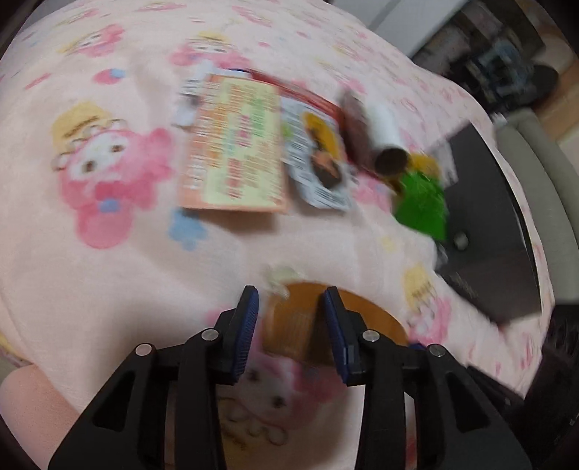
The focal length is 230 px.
Input: What's the depth of the spot at pixel <168, 189> in this frame in cm? Number only.
Output: 10.2
Input: Camera distance of the spot at pixel <444, 82> in cm? Number only.
Output: 71.9
Input: Does the spot at pixel <421, 219> fall at a range of less than 12 centimeters from the camera? Write 1 for yes and 0 for no.
Output: 0
Input: Tell me how much more distant the spot at pixel <398, 55> is than the spot at pixel <362, 85>. In cm, please. Number only.
Output: 39.8
Input: I'd like the distance from the camera to the spot at pixel <281, 388>. In cm, please. Number only.
Output: 9.5
Input: The spot at pixel <362, 85> and the spot at pixel <168, 189>: distance in cm? Number only.
Output: 34.4
Input: i need the depth for the spot at pixel <121, 303>
In cm, please. Number only.
Output: 7.4
